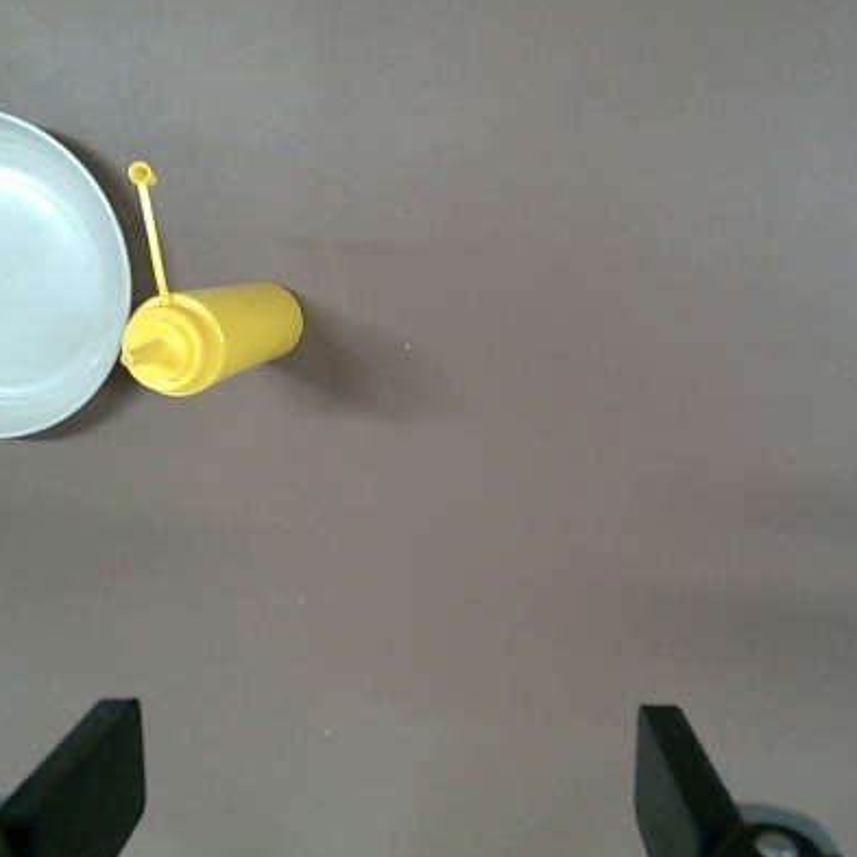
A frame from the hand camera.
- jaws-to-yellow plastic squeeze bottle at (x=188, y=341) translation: left 106 mm, then up 68 mm, then forward 227 mm
